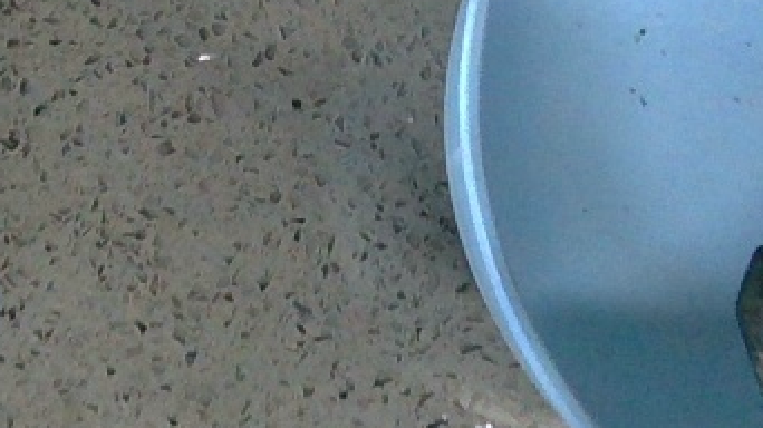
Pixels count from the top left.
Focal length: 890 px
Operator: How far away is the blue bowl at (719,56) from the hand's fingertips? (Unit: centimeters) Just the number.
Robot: 12
